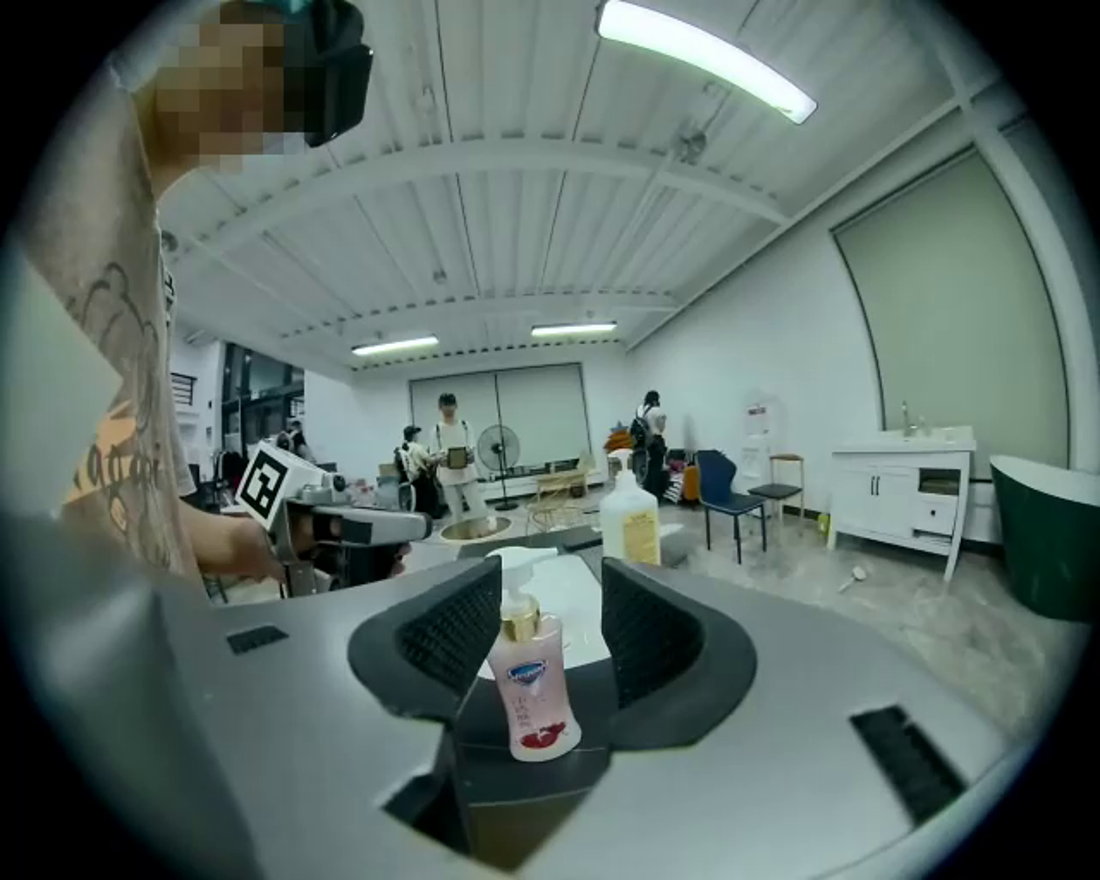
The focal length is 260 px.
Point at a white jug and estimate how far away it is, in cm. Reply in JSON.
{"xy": [628, 523], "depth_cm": 43.4}
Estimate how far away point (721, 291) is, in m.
2.714
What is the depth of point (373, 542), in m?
0.188
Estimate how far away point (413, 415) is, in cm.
480.3
